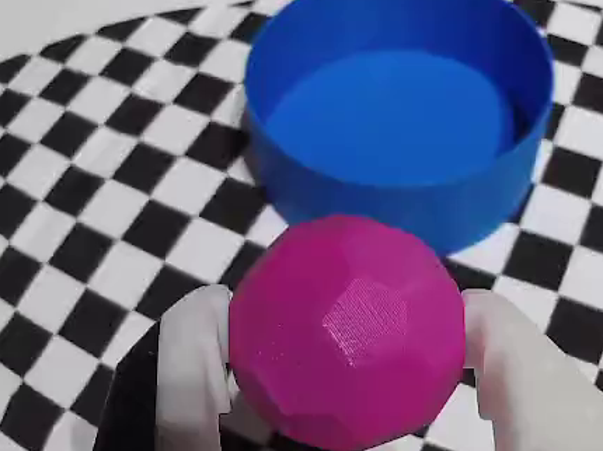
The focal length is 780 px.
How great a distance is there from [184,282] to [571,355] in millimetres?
123

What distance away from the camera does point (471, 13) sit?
0.882ft

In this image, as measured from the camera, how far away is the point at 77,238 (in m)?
0.26

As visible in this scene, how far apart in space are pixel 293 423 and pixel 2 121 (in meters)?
0.24

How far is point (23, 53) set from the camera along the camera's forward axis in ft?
1.07

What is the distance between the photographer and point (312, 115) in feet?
0.93

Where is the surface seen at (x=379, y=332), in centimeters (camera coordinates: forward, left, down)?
(11.1, -1.1, 1.6)

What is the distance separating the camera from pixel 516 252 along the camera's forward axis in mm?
240

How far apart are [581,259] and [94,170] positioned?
0.578ft

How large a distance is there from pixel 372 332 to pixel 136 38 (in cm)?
24.5

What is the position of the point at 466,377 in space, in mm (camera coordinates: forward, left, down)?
(216, -47, 44)

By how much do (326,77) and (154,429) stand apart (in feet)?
0.73

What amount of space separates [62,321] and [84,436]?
0.04 metres

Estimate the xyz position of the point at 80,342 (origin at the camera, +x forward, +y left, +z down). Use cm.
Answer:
(23.7, 7.3, 3.9)

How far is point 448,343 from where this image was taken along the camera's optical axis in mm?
116

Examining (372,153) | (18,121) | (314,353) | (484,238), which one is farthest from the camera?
(18,121)

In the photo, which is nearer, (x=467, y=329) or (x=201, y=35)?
(x=467, y=329)

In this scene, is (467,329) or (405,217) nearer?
(467,329)

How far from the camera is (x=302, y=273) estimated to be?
0.12 m

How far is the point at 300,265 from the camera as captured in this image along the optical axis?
0.391 ft

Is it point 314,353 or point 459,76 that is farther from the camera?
point 459,76

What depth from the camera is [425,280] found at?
0.12 meters

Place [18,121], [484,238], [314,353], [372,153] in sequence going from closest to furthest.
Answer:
[314,353] → [484,238] → [372,153] → [18,121]
